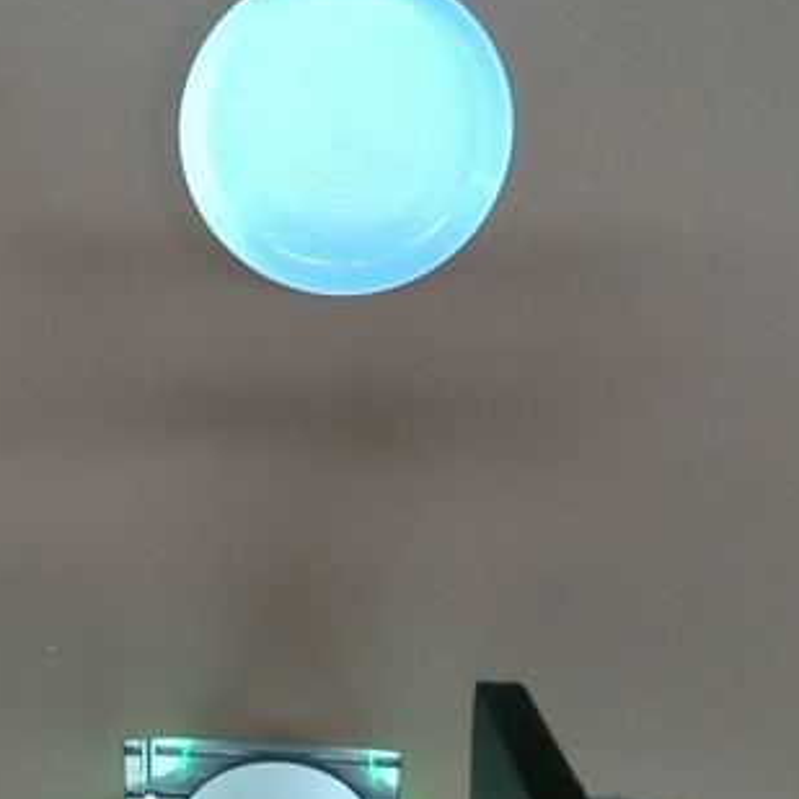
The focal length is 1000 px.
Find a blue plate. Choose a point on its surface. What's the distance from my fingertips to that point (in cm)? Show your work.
Where the fingertips would meet: pixel (188, 704), depth ≈ 16.4 cm
Blue plate: pixel (347, 102), depth ≈ 56.5 cm
Ahead = object depth − fingertip depth = 56.5 − 16.4 = 40.1 cm
Right of the fingertips ≈ 6.3 cm
Down from the fingertips ≈ -19.4 cm
Total distance = √(ahead² + right² + down²) = √(40.1² + 6.3² + (-19.4)²) = 45.0 cm
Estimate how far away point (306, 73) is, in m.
0.56
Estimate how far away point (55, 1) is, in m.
0.56
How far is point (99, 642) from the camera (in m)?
0.69
